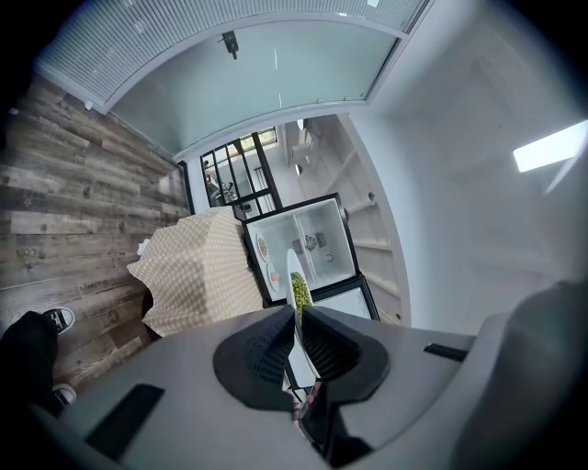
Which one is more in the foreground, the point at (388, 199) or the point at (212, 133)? point at (212, 133)
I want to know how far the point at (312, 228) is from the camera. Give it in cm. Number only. 81.2
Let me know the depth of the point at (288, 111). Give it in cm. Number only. 117.6
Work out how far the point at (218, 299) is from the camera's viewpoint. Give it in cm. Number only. 32.3
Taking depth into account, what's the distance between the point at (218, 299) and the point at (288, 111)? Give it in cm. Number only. 172.4
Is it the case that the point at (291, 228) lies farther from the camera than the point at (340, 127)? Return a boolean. False
